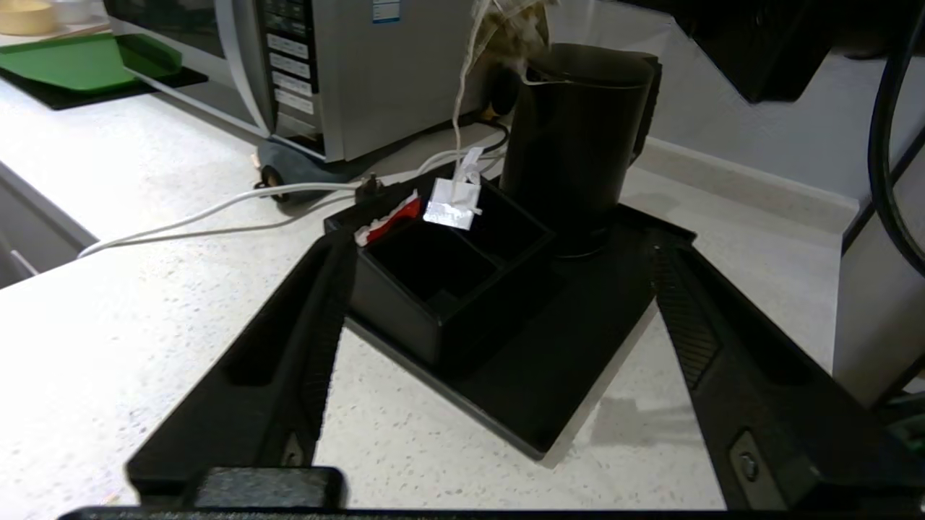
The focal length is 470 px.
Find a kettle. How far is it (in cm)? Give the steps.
Position in the image: (577, 144)
Edge pixels: (516, 109), (633, 153)
Size in pixels = √((633 - 516)² + (153 - 109)²) = 125 px
Physical size ≈ 12.0 cm
Depth = focal length × physical size / size in pixels = 470 × 12.0 / 125 = 45.1 cm
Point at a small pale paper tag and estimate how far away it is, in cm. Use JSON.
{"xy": [452, 203], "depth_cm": 40.6}
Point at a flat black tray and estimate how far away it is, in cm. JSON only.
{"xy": [577, 375], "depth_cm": 36.0}
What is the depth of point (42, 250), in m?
0.58
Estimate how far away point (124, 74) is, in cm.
77.9
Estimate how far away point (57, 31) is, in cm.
99.6
